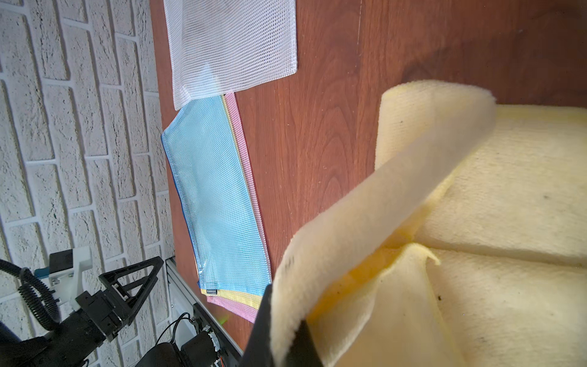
(1) distance left right from fingers to the yellow cloth near (476, 190)?
A: right 11.6cm
B: left 11.6cm
Solution: A: right 11.6cm
(2) Give the along-axis distance from the fingertip plane to the yellow cloth near (476, 190).
A: 3.4cm
B: 13.1cm
C: 5.3cm
D: 8.3cm
Solution: C: 5.3cm
